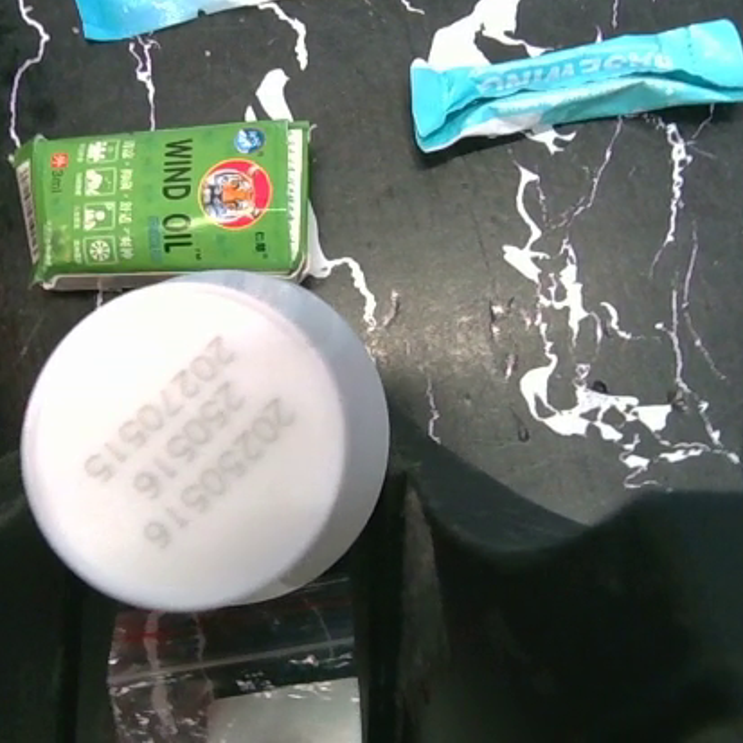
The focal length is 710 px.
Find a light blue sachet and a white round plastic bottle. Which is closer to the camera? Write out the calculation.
Light blue sachet: pixel (576, 78), depth ≈ 15.2 cm
White round plastic bottle: pixel (205, 439), depth ≈ 7.7 cm
Compare the depths: 7.7 < 15.2
Closer to the camera: white round plastic bottle
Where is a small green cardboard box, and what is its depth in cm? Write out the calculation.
Location: (171, 204)
Edge pixels: (23, 214), (309, 198)
Span in the image = sqrt((309 - 23)^2 + (214 - 198)^2) = 286 px
Actual span ≈ 6.4 cm
Distance from the camera = focal length * actual span / span in the image = 710 * 6.4 / 286 = 15.9 cm
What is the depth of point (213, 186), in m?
0.147
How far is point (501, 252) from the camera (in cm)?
15.9
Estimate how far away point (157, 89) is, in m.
0.175
